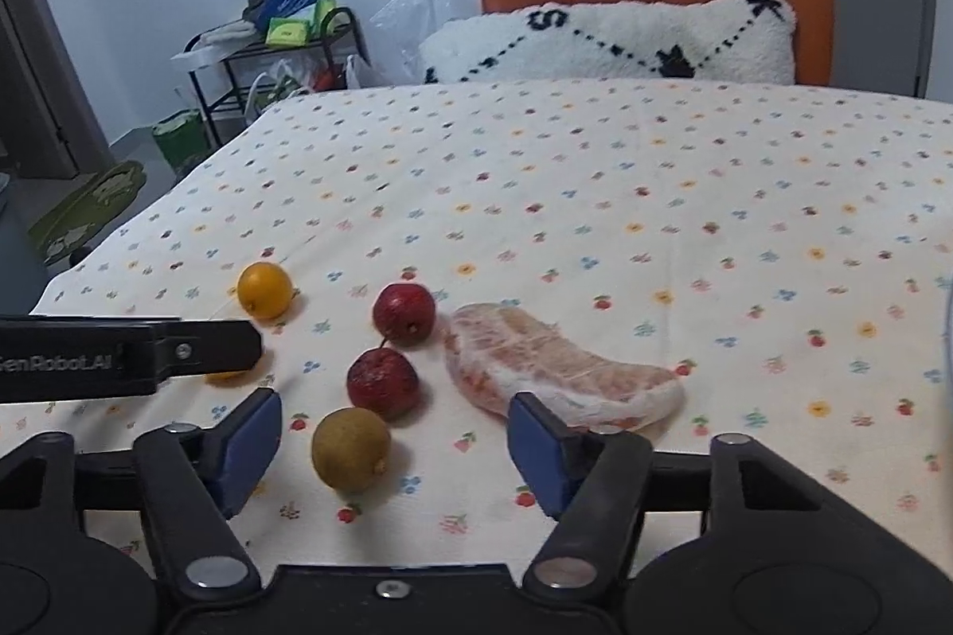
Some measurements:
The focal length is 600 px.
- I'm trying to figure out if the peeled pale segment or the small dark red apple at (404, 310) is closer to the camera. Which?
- That's the peeled pale segment.
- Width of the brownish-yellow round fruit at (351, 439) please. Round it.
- 1 in
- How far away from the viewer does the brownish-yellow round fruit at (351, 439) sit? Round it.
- I'd say 7 in.
